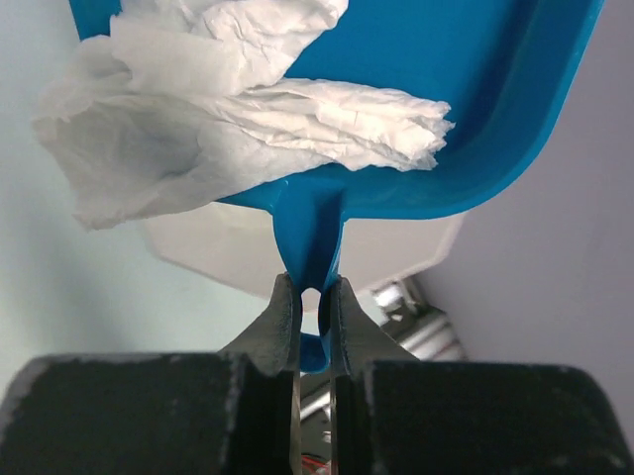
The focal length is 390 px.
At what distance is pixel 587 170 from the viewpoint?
0.847 ft

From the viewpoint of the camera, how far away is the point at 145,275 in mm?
475

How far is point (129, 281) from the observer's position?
47.1 cm

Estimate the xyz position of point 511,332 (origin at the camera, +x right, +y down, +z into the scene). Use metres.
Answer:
(0.213, 0.109, 0.422)

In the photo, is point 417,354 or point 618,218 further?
point 417,354

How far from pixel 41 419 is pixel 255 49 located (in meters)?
0.121

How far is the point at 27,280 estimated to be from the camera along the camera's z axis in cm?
44.5

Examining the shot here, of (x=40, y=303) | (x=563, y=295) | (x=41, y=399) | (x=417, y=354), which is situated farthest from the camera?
(x=417, y=354)

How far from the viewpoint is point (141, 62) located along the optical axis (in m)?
0.124

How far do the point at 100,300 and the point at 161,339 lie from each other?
0.282 feet

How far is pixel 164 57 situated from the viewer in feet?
0.405

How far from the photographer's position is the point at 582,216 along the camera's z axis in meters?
0.272

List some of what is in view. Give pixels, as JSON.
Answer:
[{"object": "blue dustpan", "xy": [485, 108]}]

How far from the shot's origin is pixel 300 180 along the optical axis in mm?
135

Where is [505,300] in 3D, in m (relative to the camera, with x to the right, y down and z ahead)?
(0.196, 0.071, 0.401)

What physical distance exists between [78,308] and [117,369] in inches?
19.83
